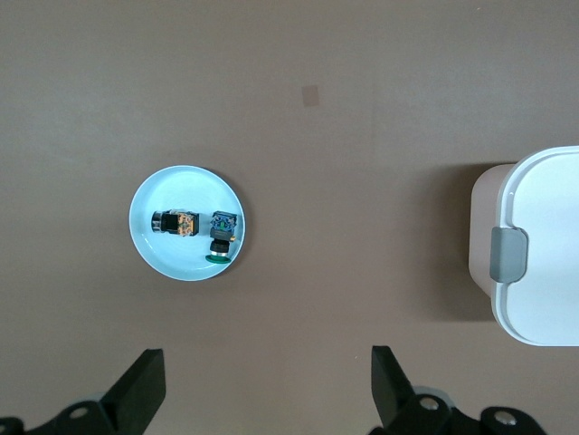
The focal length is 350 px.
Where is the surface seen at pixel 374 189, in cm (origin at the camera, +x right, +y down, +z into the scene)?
(12.8, -4.9, 54.3)

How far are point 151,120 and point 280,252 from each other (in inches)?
11.35

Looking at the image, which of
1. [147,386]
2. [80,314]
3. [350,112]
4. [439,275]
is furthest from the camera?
[80,314]

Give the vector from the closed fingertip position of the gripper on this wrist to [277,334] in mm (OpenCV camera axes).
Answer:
(-15, 129, 427)

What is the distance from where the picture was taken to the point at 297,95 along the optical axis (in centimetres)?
52.5

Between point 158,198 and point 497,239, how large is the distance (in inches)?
18.90

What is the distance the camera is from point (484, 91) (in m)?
0.51

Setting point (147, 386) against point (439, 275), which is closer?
point (147, 386)

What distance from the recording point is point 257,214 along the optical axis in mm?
559

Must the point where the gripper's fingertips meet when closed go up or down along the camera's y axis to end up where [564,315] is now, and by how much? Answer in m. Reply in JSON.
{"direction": "down", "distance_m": 0.050}

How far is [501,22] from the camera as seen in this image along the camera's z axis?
1.622ft

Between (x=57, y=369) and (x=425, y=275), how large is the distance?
66.3 centimetres

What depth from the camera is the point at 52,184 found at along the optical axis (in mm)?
567

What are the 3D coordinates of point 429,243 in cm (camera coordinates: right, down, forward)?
(21.6, 3.4, 55.3)

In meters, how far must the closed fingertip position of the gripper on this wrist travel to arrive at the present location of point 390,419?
0.07

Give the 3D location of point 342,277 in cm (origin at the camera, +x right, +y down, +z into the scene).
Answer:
(8.1, 9.1, 56.9)

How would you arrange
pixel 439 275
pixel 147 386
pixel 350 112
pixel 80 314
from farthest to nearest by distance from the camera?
pixel 80 314
pixel 439 275
pixel 350 112
pixel 147 386

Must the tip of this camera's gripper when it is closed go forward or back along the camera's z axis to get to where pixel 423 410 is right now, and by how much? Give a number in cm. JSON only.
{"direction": "back", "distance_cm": 6.3}

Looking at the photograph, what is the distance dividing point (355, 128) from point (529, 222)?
262 mm

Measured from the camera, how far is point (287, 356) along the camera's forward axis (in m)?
0.60

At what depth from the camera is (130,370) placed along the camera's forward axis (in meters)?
0.13

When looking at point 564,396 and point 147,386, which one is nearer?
point 147,386

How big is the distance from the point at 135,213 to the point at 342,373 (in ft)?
1.42

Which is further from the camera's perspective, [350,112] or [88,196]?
[88,196]

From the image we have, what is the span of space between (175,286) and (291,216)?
0.23 meters

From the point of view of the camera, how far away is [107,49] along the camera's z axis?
52.7cm

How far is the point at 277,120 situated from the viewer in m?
0.53
